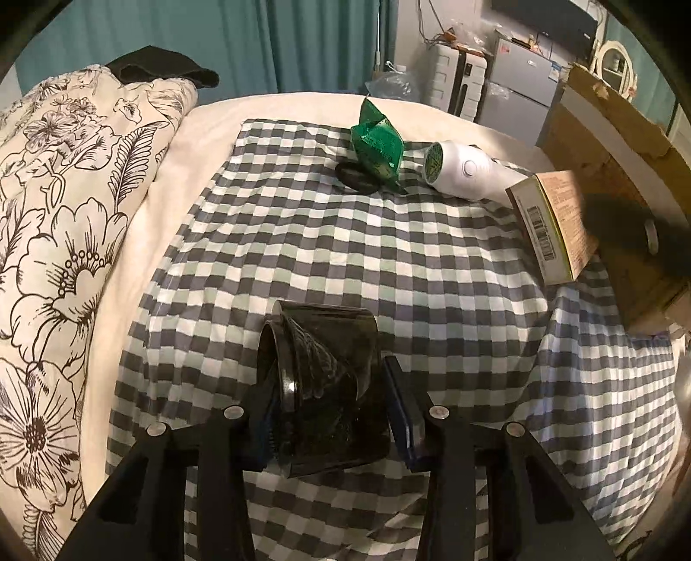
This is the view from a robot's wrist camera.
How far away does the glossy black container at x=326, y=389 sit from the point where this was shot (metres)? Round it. 0.09 metres
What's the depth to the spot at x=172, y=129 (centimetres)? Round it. 23 centimetres
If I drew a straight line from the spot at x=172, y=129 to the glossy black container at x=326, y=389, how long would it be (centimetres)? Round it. 34 centimetres
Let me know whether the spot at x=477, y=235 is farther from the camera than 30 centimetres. no
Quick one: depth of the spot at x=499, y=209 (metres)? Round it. 0.18 metres
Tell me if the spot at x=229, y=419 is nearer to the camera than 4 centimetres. no
